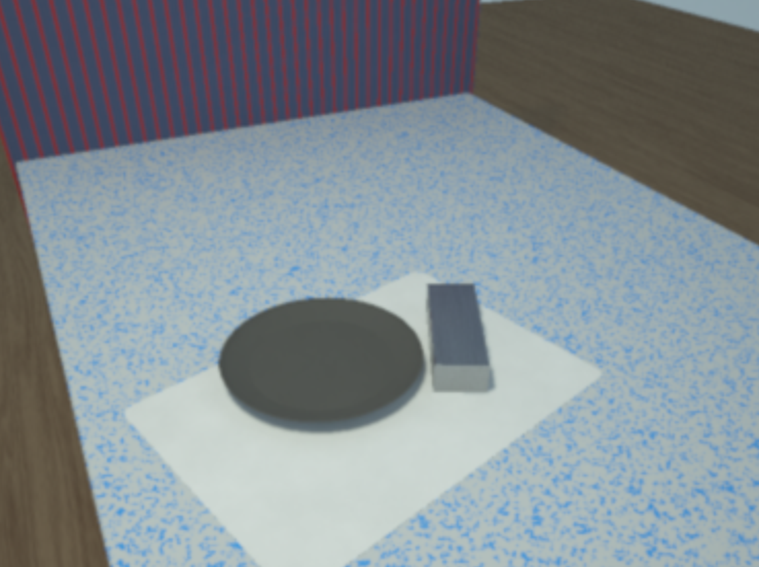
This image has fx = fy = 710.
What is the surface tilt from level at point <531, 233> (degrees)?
0 deg.
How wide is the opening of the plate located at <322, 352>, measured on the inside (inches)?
8 in.
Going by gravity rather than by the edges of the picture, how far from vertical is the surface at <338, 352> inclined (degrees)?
90 deg.
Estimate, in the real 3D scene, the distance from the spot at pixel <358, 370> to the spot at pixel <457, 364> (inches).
4 in.
